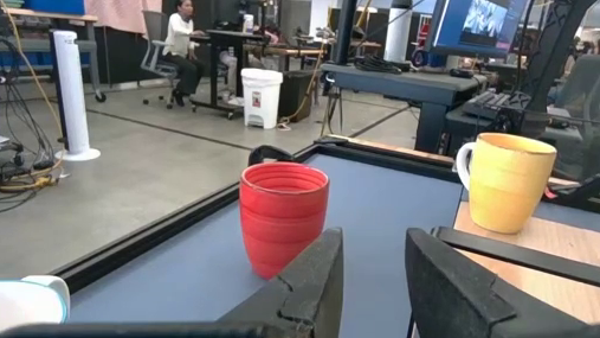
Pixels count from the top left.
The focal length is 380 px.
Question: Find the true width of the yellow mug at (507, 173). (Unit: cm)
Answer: 11.0 centimeters

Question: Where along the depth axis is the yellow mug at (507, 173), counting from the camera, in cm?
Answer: 42.3 centimeters

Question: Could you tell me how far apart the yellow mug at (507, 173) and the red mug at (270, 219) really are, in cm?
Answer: 26.1 centimeters

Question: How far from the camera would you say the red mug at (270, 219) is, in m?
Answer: 0.359 meters

